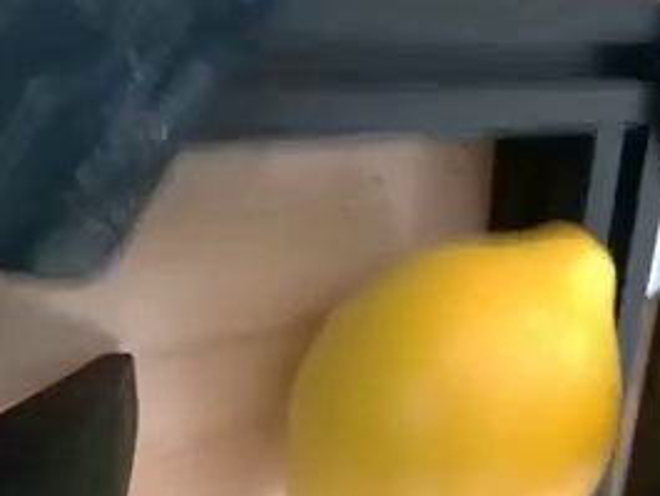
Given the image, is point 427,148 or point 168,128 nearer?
point 168,128

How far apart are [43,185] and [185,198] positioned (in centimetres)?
3.9

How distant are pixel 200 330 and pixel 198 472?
0.078 feet

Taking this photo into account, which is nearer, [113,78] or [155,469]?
[113,78]

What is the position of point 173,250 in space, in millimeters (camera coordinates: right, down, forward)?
(-22, 0, 111)

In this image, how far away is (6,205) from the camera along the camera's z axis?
0.230 feet

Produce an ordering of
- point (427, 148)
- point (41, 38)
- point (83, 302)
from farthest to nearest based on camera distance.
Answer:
point (427, 148) > point (83, 302) > point (41, 38)

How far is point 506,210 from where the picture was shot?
141 mm

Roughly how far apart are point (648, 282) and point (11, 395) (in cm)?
10.5

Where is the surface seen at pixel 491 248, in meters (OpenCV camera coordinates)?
(0.023, 0.000, 0.117)

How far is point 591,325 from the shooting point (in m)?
0.116

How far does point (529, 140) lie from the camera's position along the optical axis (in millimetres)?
134

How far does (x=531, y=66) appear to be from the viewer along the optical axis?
0.371ft

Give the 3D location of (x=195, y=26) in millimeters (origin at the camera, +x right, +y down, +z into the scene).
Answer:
(-12, -20, 72)

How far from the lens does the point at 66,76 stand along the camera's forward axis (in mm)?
70

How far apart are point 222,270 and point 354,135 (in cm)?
3.1

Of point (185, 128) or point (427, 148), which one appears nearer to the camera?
point (185, 128)

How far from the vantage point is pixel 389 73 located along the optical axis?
10.0cm

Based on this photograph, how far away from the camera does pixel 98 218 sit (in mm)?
75

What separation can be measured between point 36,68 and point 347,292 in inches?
2.83

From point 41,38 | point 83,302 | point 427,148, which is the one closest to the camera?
point 41,38

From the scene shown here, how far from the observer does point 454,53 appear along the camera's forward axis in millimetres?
104

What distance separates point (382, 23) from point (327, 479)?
62mm
